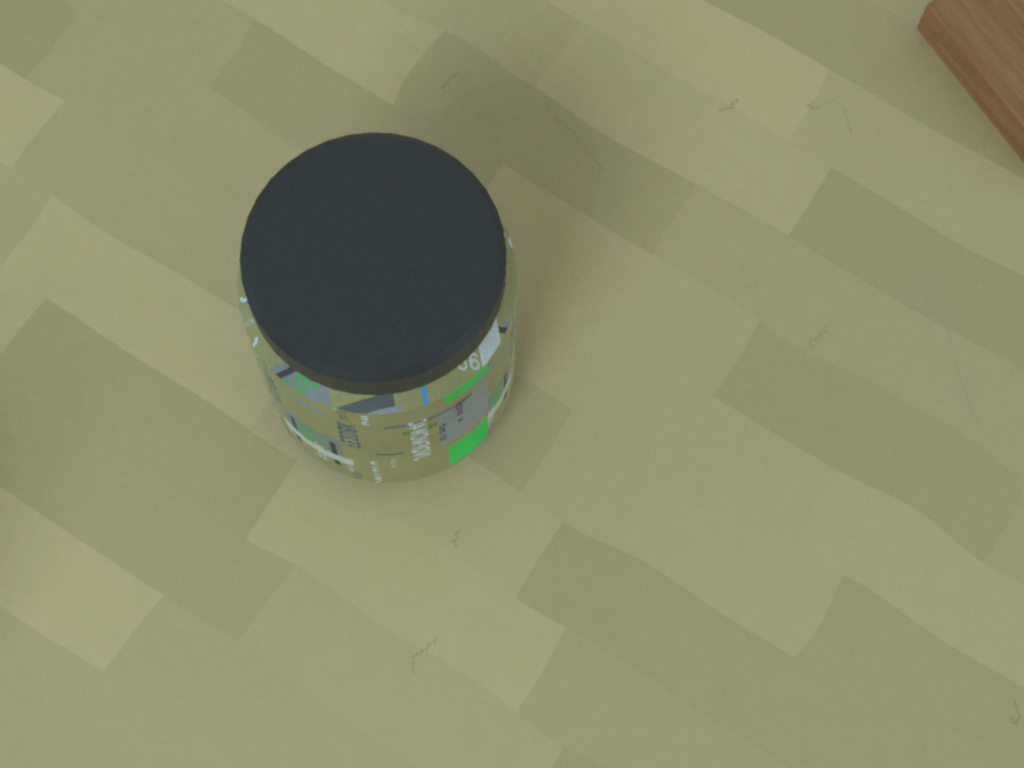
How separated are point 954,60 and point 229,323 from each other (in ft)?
0.768

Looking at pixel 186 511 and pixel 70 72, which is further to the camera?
pixel 70 72

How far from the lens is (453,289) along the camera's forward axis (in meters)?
0.507

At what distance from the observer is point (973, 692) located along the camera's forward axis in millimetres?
578

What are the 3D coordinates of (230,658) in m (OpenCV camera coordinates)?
(-0.080, 0.078, 0.579)

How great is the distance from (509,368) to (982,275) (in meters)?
0.152

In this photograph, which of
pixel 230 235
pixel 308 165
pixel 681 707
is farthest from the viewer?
pixel 230 235

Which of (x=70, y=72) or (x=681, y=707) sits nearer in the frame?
(x=681, y=707)

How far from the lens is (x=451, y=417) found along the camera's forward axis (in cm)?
54.1

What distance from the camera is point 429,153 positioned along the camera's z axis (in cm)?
51.7

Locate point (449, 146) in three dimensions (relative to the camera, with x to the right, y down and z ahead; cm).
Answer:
(-1.9, -7.2, 62.4)

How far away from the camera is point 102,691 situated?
0.576m

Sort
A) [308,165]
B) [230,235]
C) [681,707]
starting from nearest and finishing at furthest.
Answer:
[308,165] → [681,707] → [230,235]

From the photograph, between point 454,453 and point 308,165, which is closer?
point 308,165

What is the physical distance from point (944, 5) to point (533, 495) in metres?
0.195

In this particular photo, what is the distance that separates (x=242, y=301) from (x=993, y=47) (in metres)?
0.246

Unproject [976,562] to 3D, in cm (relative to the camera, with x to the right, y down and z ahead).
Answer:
(13.4, 5.1, 58.8)

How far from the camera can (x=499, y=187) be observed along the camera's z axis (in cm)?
62.0

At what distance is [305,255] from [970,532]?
215 mm

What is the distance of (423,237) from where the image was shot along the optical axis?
0.511 metres

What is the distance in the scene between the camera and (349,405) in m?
0.517

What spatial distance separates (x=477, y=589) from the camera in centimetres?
58.5

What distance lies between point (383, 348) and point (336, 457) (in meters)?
0.076
